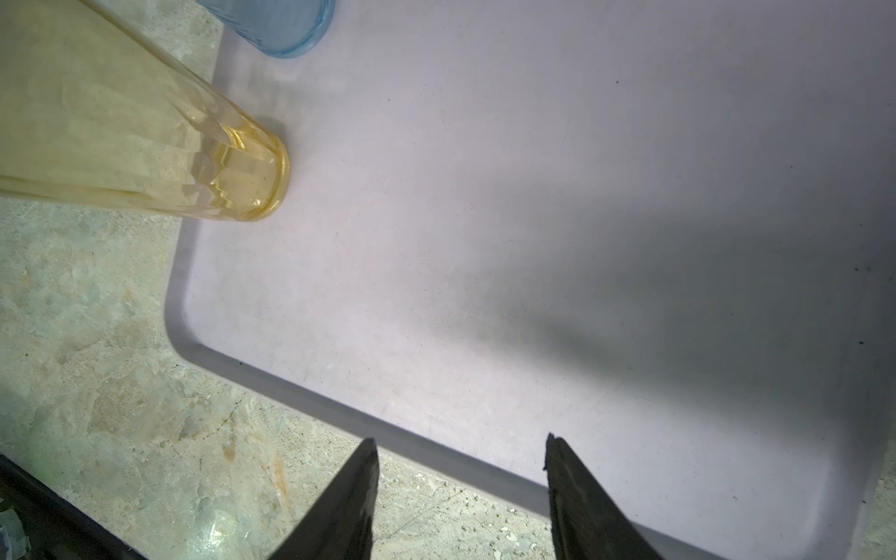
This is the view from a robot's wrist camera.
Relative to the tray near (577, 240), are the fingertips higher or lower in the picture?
The fingertips are lower in the picture.
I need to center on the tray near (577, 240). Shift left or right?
I'd say right.
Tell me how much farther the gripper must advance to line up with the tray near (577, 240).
Roughly 0.091 m ahead of the tips.
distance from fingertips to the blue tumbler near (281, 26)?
About 0.228 m straight-line.
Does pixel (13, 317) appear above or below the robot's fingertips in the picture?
Pixel (13, 317) appears above the robot's fingertips in the picture.
